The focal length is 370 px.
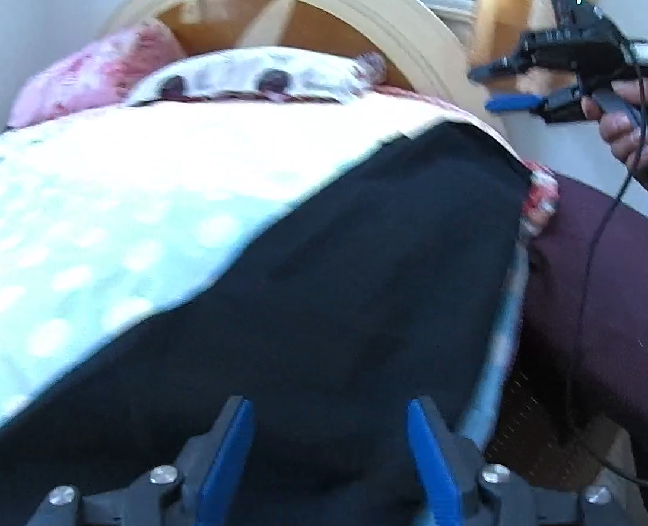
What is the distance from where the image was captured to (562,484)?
1.314 feet

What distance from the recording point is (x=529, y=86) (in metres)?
0.695

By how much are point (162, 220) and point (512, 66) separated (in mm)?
327

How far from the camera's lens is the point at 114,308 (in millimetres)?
204

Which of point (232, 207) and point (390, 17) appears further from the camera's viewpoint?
point (390, 17)

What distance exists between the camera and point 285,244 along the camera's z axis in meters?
0.231

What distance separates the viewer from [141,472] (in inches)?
4.94

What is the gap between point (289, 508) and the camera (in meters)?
0.123

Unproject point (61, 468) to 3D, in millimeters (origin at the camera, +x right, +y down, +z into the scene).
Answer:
(-124, 90, 116)

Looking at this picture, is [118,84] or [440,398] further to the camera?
[118,84]

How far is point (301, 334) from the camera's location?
0.186 m

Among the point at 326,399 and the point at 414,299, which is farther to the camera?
the point at 414,299

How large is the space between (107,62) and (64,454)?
1201mm

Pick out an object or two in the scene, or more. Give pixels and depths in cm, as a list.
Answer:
- bed (43,239): 27.4 cm
- black fabric pants (315,286): 20.9 cm

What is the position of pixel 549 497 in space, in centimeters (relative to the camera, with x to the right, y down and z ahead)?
(5.5, 5.4, 6.1)

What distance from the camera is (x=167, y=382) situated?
16.2 cm

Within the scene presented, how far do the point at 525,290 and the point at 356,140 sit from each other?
0.816ft

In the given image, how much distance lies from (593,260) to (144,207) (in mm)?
456
